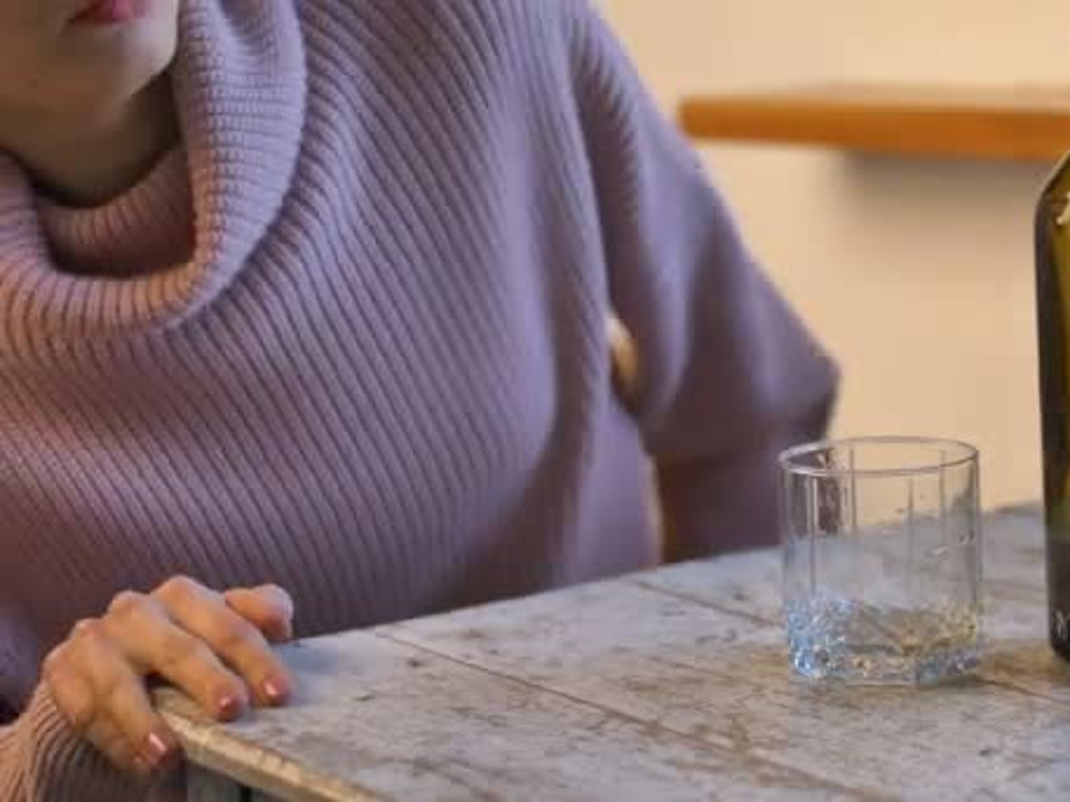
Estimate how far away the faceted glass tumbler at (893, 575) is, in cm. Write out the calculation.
Edges: (884, 435), (884, 684)
Real size ≈ 9.5 cm
Apparent size = 684 − 435 = 249 px
Focal length ≈ 3560 px
Distance from the camera = focal length × real size / apparent size = 3560 × 9.5 / 249 = 135.8 cm
